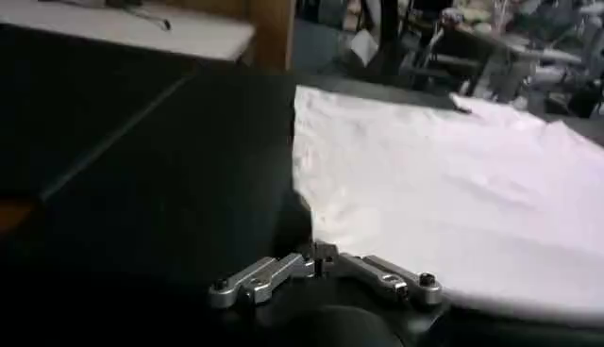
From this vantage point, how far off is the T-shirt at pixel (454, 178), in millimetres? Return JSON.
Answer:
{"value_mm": 423}
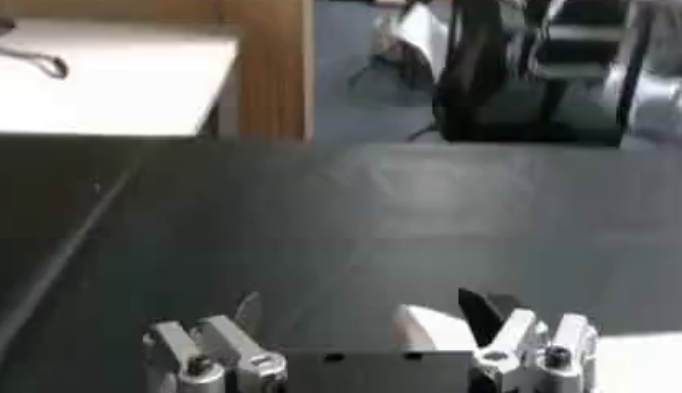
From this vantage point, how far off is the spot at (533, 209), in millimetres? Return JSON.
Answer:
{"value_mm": 462}
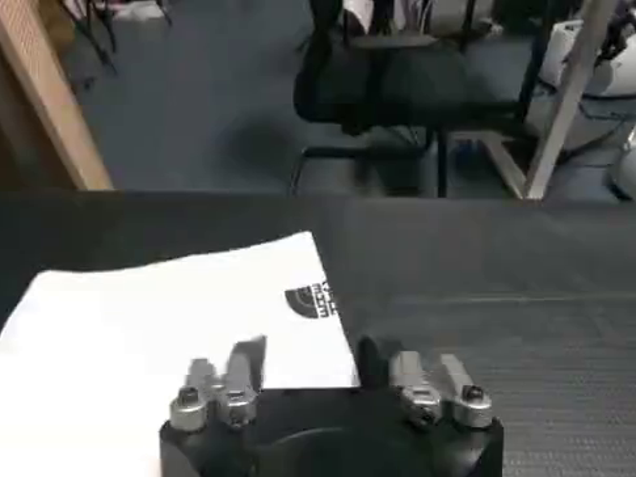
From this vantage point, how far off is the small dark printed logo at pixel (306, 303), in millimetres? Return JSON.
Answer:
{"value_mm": 235}
